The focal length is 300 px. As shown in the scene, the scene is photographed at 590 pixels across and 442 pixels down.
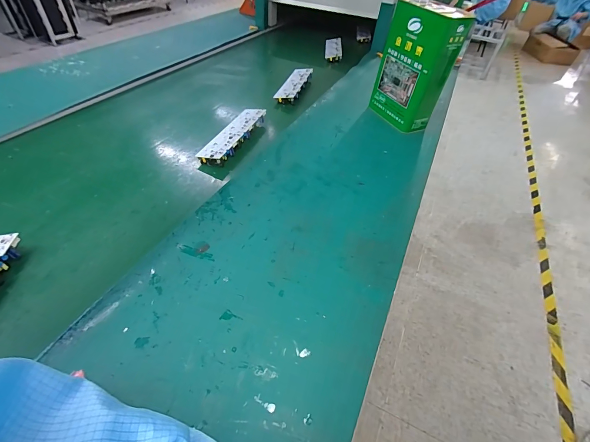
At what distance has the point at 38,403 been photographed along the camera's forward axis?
192 mm

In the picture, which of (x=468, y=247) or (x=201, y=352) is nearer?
(x=201, y=352)

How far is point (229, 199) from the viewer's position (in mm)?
545

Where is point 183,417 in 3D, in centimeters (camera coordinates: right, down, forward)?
(-12.0, 21.3, 31.9)

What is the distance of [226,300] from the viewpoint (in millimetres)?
414

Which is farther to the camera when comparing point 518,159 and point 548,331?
point 518,159

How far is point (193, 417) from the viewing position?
1.047ft

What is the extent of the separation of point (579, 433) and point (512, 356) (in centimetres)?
27.2

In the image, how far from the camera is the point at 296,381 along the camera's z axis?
13.89 inches

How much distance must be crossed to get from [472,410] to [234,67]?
1469 mm

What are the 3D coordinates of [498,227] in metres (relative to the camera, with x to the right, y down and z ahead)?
(1.131, 0.036, 1.644)

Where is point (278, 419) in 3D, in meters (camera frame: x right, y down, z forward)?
(-0.018, 0.220, 0.326)

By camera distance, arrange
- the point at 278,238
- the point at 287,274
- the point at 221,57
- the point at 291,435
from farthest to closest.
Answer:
the point at 221,57 > the point at 278,238 > the point at 287,274 > the point at 291,435

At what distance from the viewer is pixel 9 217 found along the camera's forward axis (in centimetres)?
48.5

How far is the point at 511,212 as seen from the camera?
179.7cm

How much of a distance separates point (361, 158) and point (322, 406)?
519 mm

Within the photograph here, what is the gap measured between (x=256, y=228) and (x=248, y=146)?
0.891ft

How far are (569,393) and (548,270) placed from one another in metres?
0.60

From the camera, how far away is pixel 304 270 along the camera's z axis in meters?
0.46

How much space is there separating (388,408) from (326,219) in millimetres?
826

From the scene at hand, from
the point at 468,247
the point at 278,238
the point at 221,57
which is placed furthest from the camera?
the point at 468,247

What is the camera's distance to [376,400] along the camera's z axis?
3.297 ft
